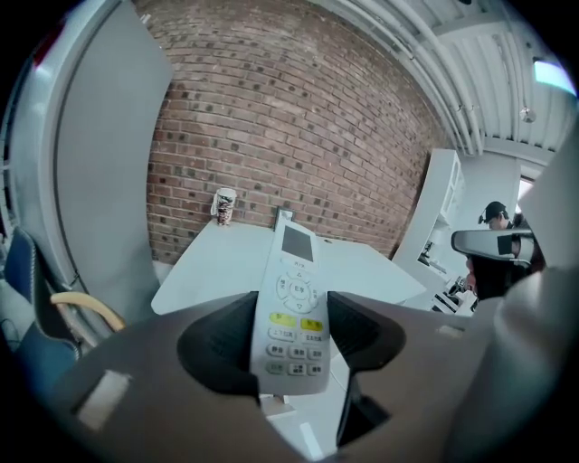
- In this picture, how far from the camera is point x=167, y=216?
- The depth is 63.8 cm.
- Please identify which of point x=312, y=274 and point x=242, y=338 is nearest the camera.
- Point x=242, y=338 is in front.
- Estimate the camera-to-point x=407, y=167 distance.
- 95.9 cm from the camera.
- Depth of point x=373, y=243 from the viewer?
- That's 118.4 cm.
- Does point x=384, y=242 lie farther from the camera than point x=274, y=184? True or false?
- true
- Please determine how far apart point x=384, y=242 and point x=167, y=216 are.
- About 179.7 cm apart.
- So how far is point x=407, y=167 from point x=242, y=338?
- ~154.3 cm
